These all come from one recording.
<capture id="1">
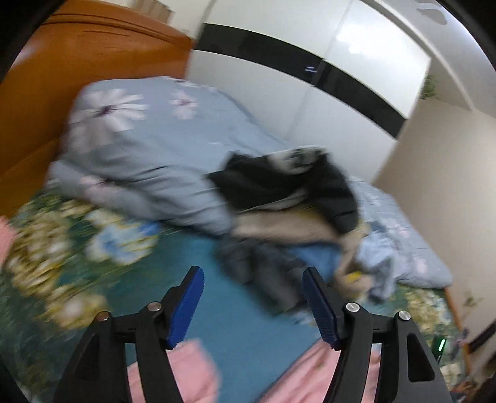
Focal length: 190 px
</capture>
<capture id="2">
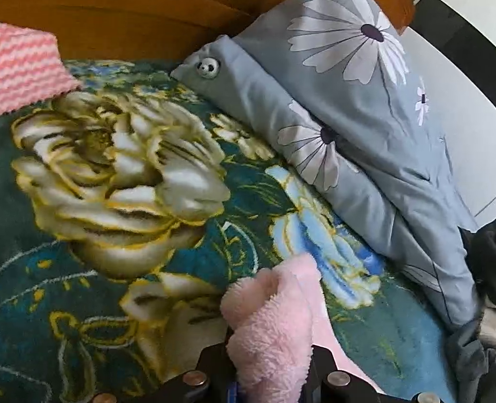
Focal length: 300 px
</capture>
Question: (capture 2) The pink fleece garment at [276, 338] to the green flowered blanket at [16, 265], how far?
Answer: ~14.7 cm

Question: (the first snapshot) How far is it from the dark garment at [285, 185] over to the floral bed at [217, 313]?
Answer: Roughly 30.0 cm in a straight line.

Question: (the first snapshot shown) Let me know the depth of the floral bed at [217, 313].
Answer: The floral bed at [217, 313] sits about 32.1 cm away.

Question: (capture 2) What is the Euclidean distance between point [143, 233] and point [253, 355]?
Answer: Estimated: 14.2 cm.

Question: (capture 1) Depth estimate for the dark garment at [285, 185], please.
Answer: 41.2 cm from the camera.

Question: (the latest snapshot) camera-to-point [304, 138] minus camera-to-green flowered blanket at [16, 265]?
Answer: Depth difference is 23.3 cm.

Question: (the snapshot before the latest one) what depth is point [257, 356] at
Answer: About 27.8 cm.

